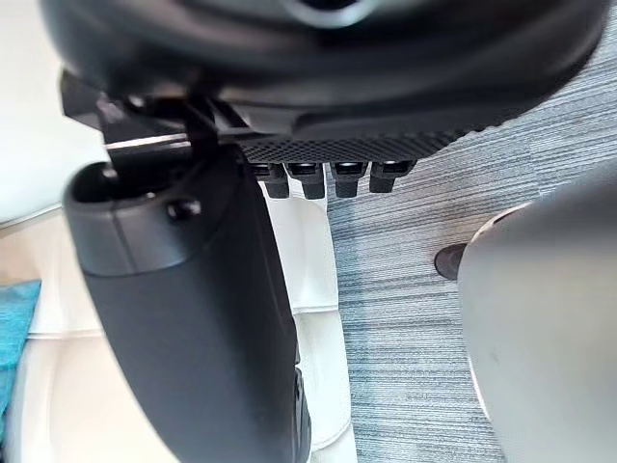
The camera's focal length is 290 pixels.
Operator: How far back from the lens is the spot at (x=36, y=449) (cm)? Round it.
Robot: 39 cm.
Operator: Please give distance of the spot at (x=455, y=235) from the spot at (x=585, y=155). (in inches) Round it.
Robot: 10 in.
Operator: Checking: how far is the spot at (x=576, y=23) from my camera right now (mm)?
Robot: 43 mm.
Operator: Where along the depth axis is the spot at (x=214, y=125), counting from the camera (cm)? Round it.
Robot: 6 cm.
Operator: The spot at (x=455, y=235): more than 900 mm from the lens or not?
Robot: No.
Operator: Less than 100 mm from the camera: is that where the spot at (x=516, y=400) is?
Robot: No.
